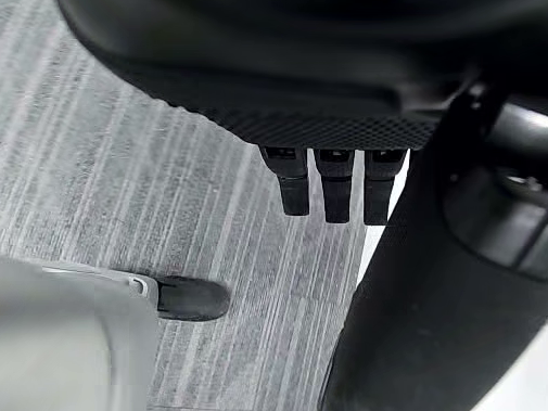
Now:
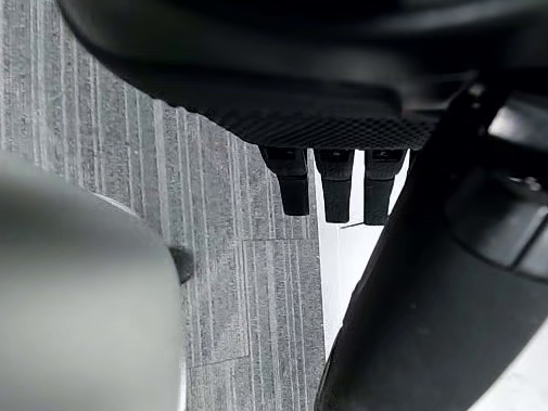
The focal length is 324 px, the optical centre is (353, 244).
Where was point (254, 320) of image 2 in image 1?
[267, 375]
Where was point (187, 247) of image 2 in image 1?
[228, 285]
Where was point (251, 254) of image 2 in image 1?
[284, 306]
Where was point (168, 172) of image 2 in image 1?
[235, 214]
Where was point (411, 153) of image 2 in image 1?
on the gripper
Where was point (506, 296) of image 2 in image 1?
on the gripper
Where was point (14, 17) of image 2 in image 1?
hidden
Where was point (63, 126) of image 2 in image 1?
[161, 154]
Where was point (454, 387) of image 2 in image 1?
on the gripper
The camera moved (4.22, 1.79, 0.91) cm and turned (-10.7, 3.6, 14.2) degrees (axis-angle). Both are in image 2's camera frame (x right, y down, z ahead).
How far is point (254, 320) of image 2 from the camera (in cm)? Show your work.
Same point in image 1: (267, 375)
Lens distortion: small
With the camera's turn undone = (267, 375) rotated by (10.7, -3.6, -14.2) degrees = (277, 329)
Disparity in x = 277 - 254 = 23 px
Pixels from centre = 277 - 353 = -76 px
Depth = (focal length * move right - pixels from centre * move ahead) / disparity = (324 * 4.22 - (-76) * 0.91) / 23 = (1367.28 - (-69.16)) / 23 = 1436.44 / 23 = 62.5 cm
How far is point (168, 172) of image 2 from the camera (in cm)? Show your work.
Same point in image 1: (235, 214)
Lens distortion: small
With the camera's turn undone = (235, 214) rotated by (10.7, -3.6, -14.2) degrees = (196, 185)
Disparity in x = 196 - 168 = 28 px
Pixels from centre = 196 - 353 = -157 px
Depth = (focal length * move right - pixels from centre * move ahead) / disparity = (324 * 4.22 - (-157) * 0.91) / 28 = (1367.28 - (-142.87)) / 28 = 1510.15 / 28 = 53.9 cm
